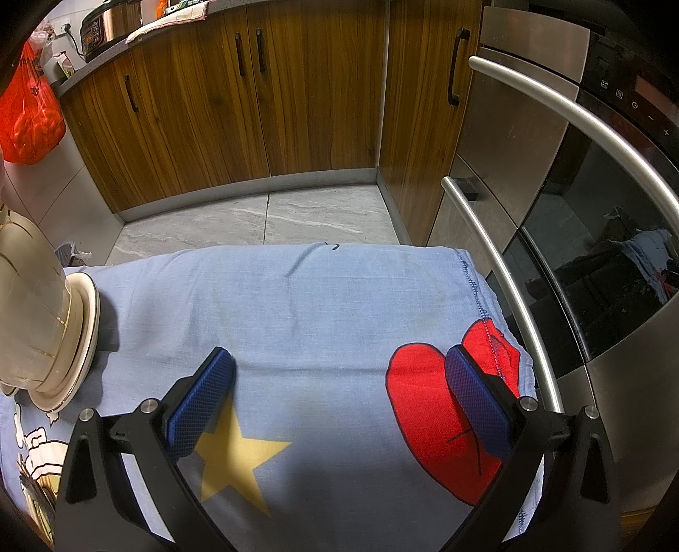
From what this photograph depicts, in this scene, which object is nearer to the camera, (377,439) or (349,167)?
(377,439)

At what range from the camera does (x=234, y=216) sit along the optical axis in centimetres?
93.3

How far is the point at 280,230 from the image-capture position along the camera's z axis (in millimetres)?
887

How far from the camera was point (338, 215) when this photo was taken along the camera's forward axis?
922 mm

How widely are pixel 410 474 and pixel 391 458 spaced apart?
0.011m

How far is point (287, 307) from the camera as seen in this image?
12.3 cm

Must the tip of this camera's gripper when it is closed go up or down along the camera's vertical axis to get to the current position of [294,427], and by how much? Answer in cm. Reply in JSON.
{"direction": "down", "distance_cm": 2.4}

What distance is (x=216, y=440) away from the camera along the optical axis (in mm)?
87

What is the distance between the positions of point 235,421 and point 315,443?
3.5cm

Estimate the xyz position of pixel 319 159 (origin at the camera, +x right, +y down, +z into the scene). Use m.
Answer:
(-0.060, -0.435, 0.881)

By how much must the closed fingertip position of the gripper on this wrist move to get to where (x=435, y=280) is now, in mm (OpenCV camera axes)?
(52, -35, 5)

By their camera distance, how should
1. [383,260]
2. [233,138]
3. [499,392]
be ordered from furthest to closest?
[233,138]
[383,260]
[499,392]

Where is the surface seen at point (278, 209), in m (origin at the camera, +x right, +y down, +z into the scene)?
(-0.219, -0.259, 0.947)

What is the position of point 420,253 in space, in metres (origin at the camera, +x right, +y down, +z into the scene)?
(0.049, -0.015, 0.145)

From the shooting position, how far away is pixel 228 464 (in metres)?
0.081

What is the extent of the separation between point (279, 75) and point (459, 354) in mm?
848

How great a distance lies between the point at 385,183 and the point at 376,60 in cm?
44.3

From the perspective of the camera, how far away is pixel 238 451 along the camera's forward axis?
0.279 ft

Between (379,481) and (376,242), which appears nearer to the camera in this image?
(379,481)

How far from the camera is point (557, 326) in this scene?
0.229 metres

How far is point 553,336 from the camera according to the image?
232mm

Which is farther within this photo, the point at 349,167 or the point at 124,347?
the point at 349,167

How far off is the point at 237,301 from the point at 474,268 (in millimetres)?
137

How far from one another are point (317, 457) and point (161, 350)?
0.089 m

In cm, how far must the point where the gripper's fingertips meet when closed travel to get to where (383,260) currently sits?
5.4

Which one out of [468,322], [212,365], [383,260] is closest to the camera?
[212,365]

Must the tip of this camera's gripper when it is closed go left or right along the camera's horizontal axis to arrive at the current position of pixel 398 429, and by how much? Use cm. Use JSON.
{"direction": "right", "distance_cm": 2.4}
